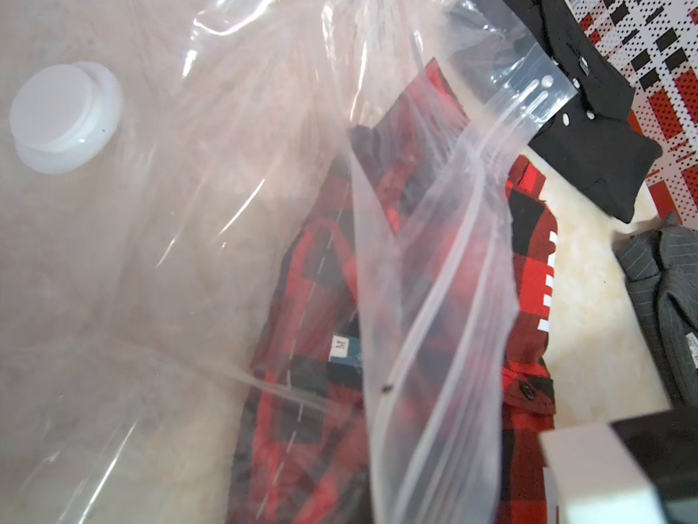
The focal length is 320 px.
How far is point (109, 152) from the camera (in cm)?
17.7
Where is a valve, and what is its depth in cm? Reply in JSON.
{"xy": [64, 117], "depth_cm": 17.2}
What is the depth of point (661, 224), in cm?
42.4
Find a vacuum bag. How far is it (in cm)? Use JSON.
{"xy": [152, 251], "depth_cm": 17.5}
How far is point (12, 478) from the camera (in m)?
0.134
